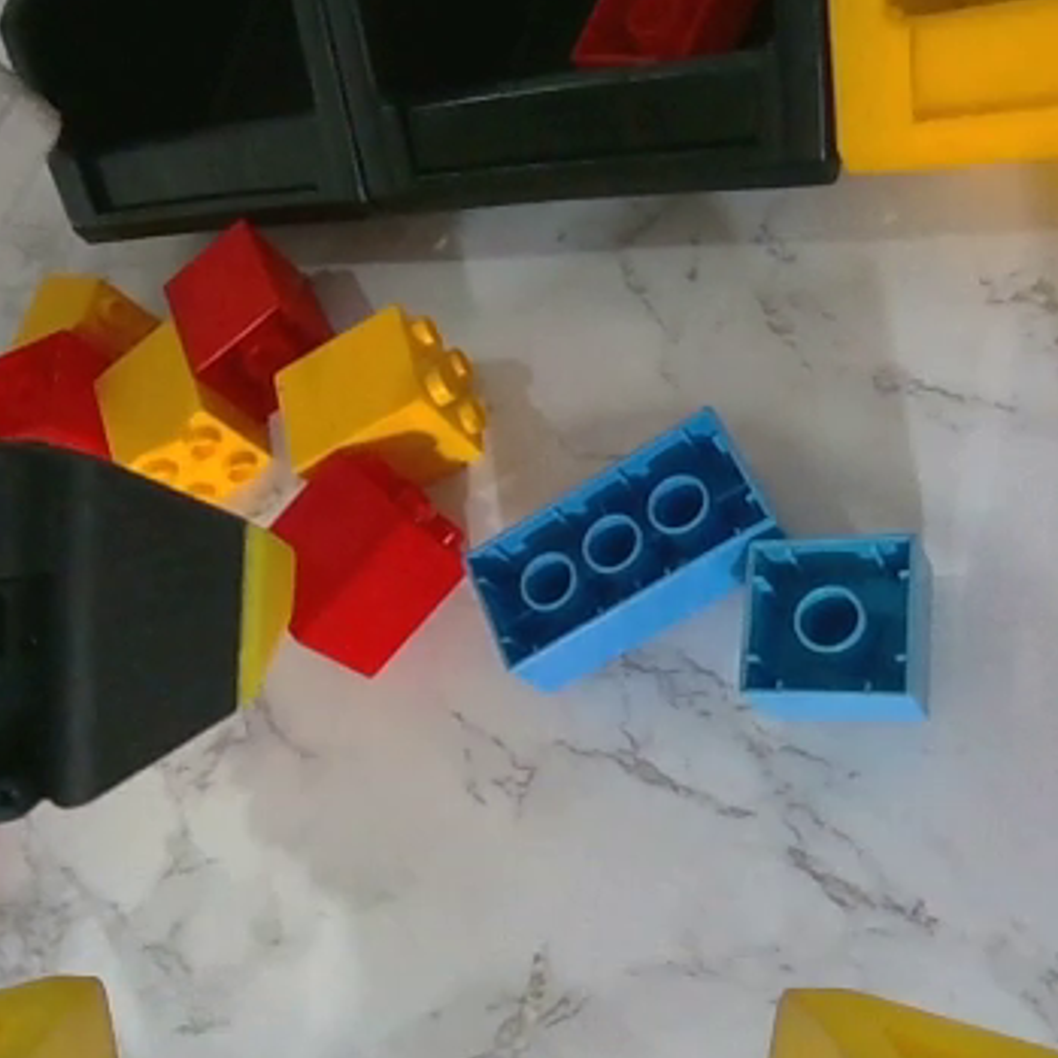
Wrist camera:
1. How far is the yellow bin @ [986, 46] from the blue brick @ [641, 547]? Use mm. Roughly is fine. Tell me briefly.
Going straight from the yellow bin @ [986, 46] to the blue brick @ [641, 547] covers 114 millimeters.
2. Jaw opening for the blue brick @ [641, 547]? Use mm. Roughly is fine. Tell me briefly.
The physical width of the blue brick @ [641, 547] comes out to 36 millimeters.
3. Depth of the blue brick @ [641, 547] from the viewer? Use mm. Roughly is fine. Tell me briefly.
From the lens, the blue brick @ [641, 547] is about 248 millimeters away.
4. What length does the blue brick @ [641, 547] have? Use mm. Roughly is fine. Tell me briefly.
The length of the blue brick @ [641, 547] is about 63 millimeters.
